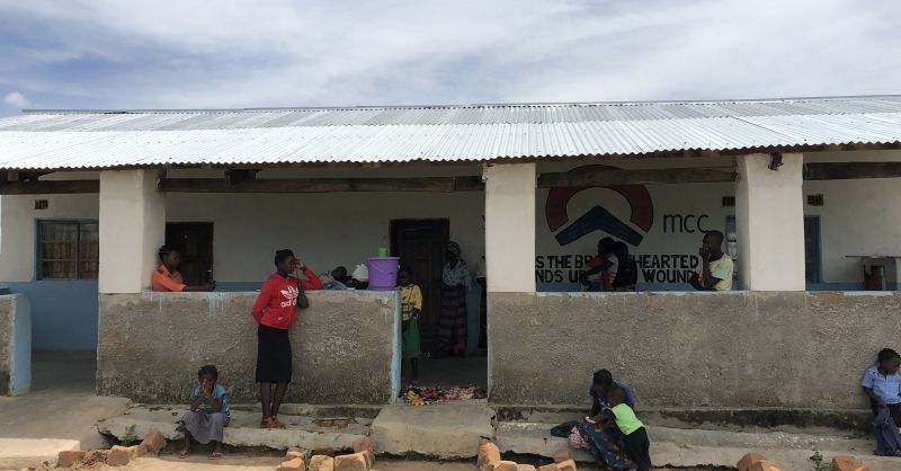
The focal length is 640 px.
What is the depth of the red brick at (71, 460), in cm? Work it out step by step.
Edge pixels: (57, 459), (84, 458)
True size ≈ 21.4 cm
Apparent size = sqrt((84 - 57)^2 + (459 - 458)^2) = 27 px
Depth = focal length * true size / apparent size = 640 * 21.4 / 27 = 507.3 cm
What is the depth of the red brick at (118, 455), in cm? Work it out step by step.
Edge pixels: (106, 456), (134, 457)
True size ≈ 21.7 cm
Apparent size = sqrt((134 - 106)^2 + (457 - 456)^2) = 28 px
Depth = focal length * true size / apparent size = 640 * 21.7 / 28 = 496.0 cm
